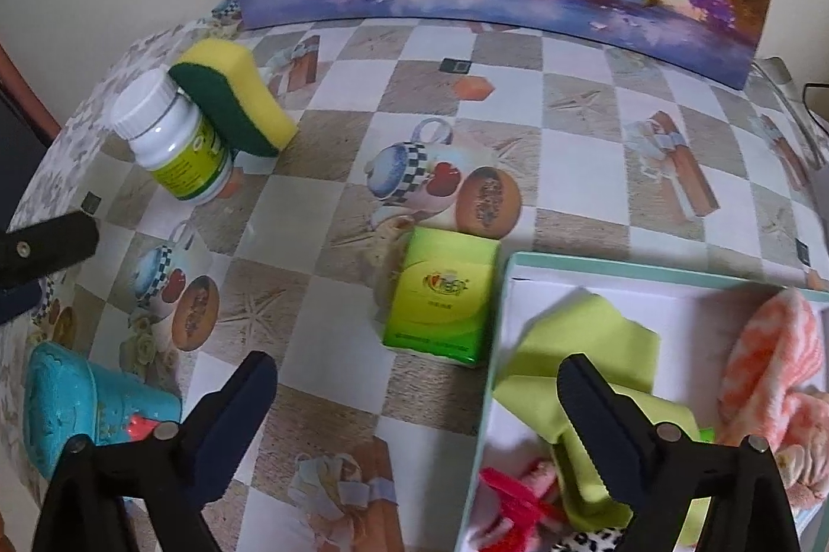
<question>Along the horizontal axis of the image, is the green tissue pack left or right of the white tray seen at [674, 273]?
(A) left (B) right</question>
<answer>(A) left</answer>
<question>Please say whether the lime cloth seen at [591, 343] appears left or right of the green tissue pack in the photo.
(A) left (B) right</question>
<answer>(B) right</answer>
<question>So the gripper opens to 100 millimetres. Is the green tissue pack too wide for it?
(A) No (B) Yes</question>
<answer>(A) No</answer>
